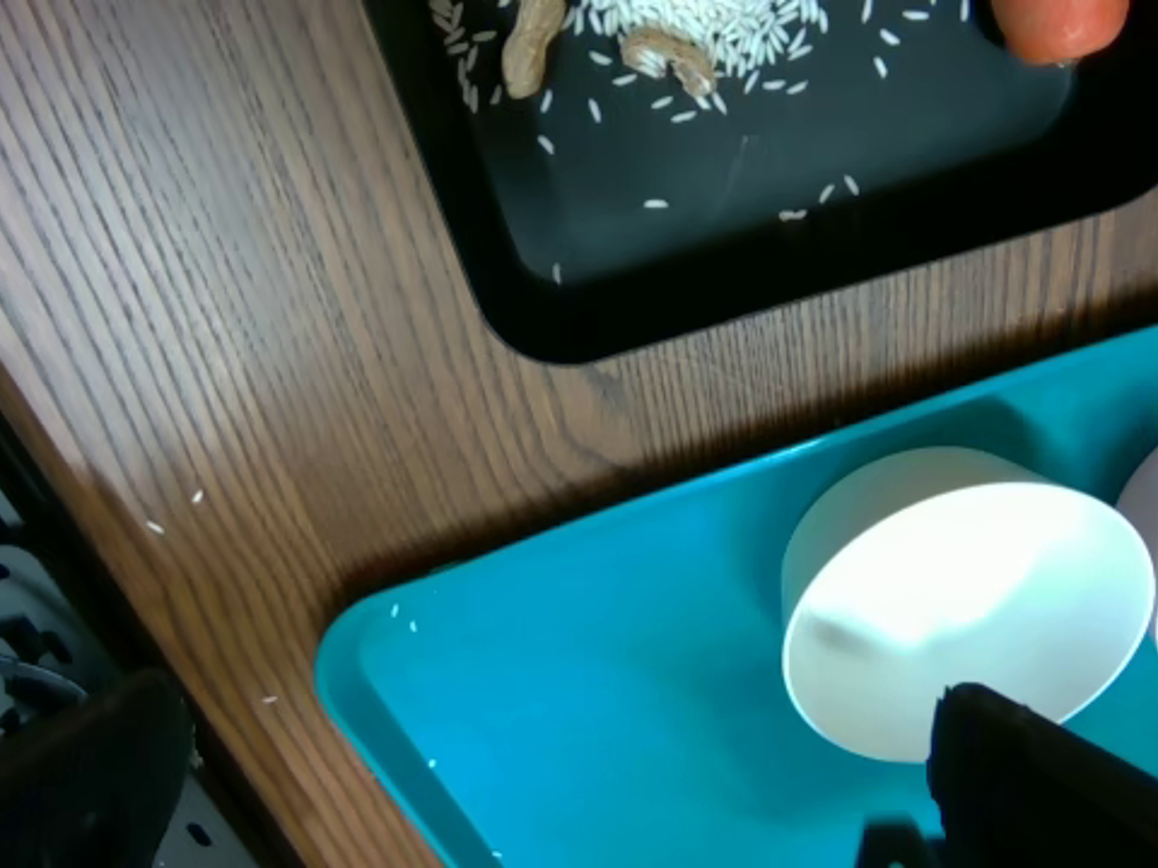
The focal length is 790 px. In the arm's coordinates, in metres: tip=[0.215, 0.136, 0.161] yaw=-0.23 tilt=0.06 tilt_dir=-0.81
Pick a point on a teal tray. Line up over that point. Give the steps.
Teal tray: pixel (551, 688)
Spot straight below the gripper: (535, 300)
Gap right in the image ≈ 0.006 m
Gap up in the image ≈ -0.173 m
Image right, in the arm's axes = (cos(yaw), sin(yaw)) = (cos(-0.23), sin(-0.23)) = (0.974, -0.228)
Image up, in the arm's axes = (-sin(yaw), cos(yaw)) = (0.228, 0.974)
Move = gap right × image right + gap up × image up = 0.006 × (0.974, -0.228) + (-0.173) × (0.228, 0.974) = (-0.034, -0.170) m
New position = tip + move = (0.215, 0.136) + (-0.034, -0.170) = (0.181, -0.034) m
Length of the move = √((-0.034)² + (-0.170)²) = 0.173 m
Lined up before moving (within 0.02 m)? 0.173 ≥ 0.02, so no
